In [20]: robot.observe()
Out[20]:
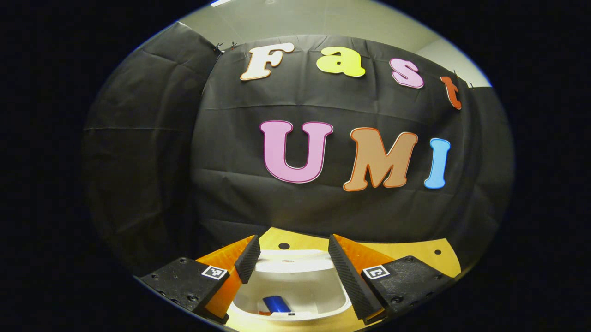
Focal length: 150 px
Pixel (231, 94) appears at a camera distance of 61 centimeters.
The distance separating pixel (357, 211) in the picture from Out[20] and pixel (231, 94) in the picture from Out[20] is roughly 91 centimeters.
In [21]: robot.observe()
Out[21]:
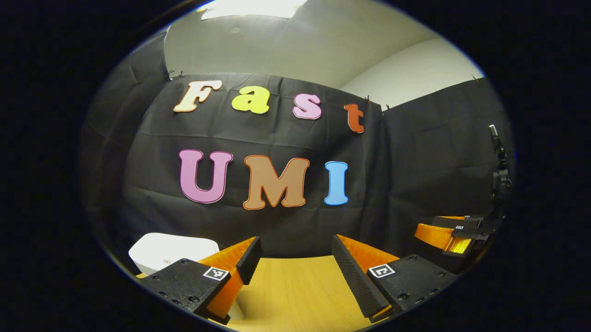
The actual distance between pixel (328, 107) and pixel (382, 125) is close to 47 centimeters.
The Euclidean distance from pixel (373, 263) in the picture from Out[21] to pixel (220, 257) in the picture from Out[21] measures 12 centimeters.
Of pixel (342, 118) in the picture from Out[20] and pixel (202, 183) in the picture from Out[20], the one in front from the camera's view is pixel (342, 118) in the picture from Out[20].
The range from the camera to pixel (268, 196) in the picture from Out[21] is 68 centimeters.
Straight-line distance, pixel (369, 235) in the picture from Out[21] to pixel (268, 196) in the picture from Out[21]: 67 centimeters.
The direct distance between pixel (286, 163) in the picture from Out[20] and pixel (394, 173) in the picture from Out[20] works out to 49 centimeters.
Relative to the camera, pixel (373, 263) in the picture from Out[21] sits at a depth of 8 centimeters.
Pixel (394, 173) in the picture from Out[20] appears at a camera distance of 53 centimeters.
